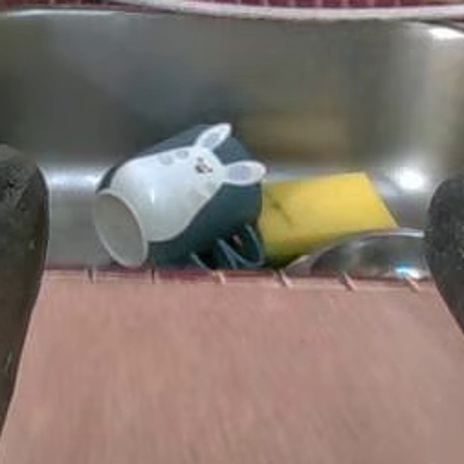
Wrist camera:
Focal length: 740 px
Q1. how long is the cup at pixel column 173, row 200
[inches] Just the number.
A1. 4.5

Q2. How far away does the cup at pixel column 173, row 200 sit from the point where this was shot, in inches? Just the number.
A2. 18.3

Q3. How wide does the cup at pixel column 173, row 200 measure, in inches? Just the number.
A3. 3.0

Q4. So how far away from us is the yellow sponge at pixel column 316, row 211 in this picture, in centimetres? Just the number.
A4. 51.9

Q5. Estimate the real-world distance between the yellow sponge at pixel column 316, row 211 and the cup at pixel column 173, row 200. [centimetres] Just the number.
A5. 11.5

